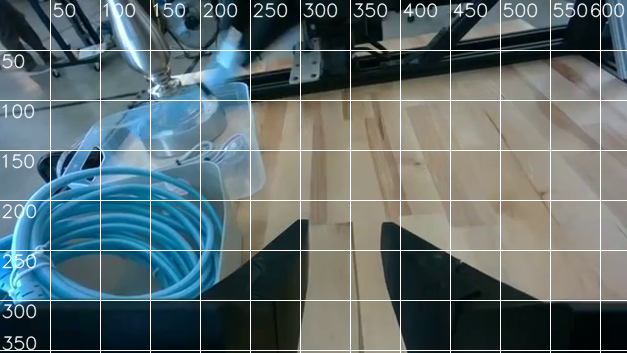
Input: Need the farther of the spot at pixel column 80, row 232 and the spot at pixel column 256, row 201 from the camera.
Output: the spot at pixel column 256, row 201
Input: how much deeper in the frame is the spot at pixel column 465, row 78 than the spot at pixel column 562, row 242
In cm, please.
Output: around 21.1cm
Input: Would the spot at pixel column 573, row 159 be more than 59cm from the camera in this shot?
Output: no
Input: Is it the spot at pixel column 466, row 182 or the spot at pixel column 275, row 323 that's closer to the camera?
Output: the spot at pixel column 275, row 323
